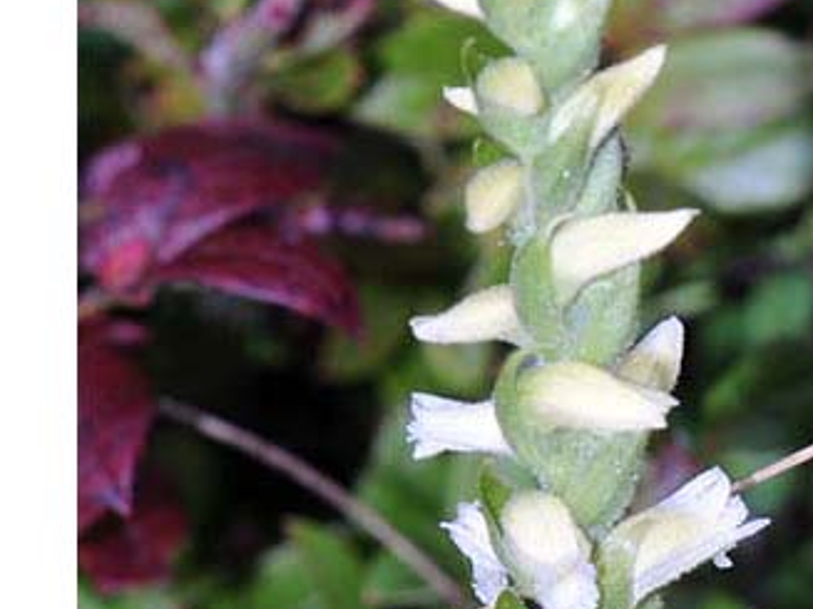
### Along the viewing direction, how far away is the red leaf near (x=187, y=192)?
21.8 cm

### Which is nearer in depth, the spiral flower arrangement near (x=573, y=431) or the spot at (x=423, y=558)?
the spiral flower arrangement near (x=573, y=431)

### depth from camera for the spot at (x=162, y=535)
22.4 cm

### How far away from the viewer does the spot at (x=259, y=513) sit?
27.1 cm

### Please estimate how far the spot at (x=259, y=513) lies from the spiral flower arrangement near (x=573, y=431).
12.6 cm

